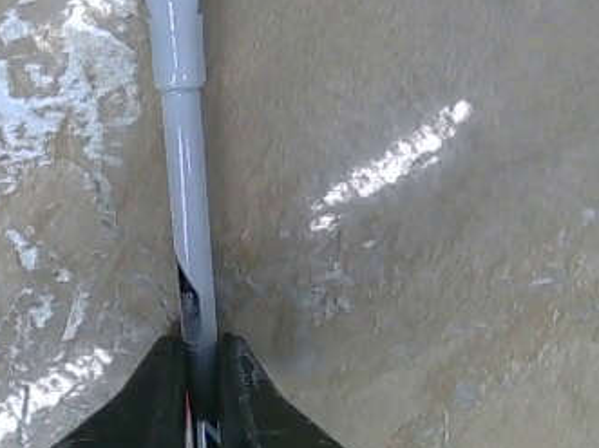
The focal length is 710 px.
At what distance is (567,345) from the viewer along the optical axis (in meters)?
0.160

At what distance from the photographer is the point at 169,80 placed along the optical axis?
0.403ft

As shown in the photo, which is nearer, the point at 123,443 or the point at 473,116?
the point at 123,443

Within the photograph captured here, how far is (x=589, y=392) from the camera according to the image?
0.165 meters

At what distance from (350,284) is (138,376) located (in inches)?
2.09

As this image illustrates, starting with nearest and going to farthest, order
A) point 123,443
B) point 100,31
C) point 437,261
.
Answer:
point 123,443 → point 100,31 → point 437,261

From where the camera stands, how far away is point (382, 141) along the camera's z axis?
0.142 meters

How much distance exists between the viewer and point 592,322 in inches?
6.27

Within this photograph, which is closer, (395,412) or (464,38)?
(464,38)

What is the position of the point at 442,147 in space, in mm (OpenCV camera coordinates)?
(27, -15, 143)

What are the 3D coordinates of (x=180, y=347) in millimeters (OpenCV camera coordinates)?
(-23, 23, 131)

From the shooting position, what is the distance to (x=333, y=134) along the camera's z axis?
0.140 metres

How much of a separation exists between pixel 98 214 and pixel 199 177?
0.94 inches

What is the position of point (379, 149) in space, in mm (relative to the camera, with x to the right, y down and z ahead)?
(15, -14, 142)

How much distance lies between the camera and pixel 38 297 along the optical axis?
0.464ft

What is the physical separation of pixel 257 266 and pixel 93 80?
49 millimetres

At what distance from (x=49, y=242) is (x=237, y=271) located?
39 millimetres

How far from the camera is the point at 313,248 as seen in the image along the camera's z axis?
0.146 meters

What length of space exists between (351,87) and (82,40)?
0.051 meters

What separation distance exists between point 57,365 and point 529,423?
106mm

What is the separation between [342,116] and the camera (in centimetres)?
13.9

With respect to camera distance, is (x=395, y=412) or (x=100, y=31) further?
(x=395, y=412)

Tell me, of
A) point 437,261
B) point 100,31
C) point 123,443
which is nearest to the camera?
point 123,443
